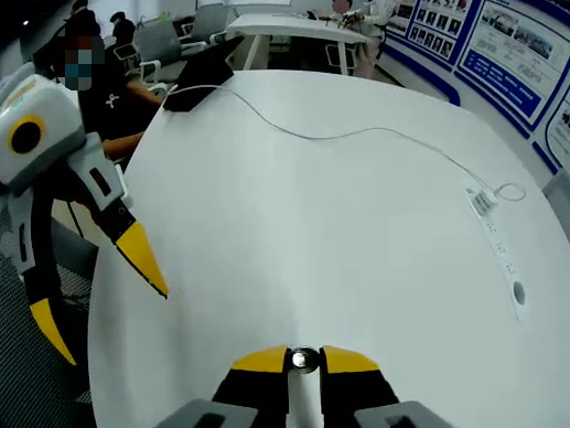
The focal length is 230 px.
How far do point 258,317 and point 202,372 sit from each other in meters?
0.075

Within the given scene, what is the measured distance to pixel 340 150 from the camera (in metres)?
0.350

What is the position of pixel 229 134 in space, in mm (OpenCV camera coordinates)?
(-91, -131, 357)

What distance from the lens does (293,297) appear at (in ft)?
0.682

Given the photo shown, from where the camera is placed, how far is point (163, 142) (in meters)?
0.342

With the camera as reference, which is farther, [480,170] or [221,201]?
[480,170]

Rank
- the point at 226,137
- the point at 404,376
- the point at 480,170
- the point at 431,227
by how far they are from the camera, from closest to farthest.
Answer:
the point at 404,376 → the point at 431,227 → the point at 226,137 → the point at 480,170

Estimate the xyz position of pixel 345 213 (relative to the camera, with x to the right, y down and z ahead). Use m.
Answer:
(0.072, -0.001, 0.273)

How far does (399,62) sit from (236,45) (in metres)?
3.416

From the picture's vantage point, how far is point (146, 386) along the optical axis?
14.0cm

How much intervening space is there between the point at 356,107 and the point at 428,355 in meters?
0.476

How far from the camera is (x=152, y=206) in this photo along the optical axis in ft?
0.857

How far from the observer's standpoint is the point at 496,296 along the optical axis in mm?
210

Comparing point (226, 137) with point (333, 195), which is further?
point (226, 137)

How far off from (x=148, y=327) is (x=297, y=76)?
622 mm

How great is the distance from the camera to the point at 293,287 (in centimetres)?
21.3

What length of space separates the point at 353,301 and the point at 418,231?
138 mm

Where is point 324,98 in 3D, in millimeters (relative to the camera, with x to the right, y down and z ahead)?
(82, -259, 468)

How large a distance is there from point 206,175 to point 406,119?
1.482ft

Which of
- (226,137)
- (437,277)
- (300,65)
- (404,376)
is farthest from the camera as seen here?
(300,65)

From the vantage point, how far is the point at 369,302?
0.679ft

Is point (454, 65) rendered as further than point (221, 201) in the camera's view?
Yes

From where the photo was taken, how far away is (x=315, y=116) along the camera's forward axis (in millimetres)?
411
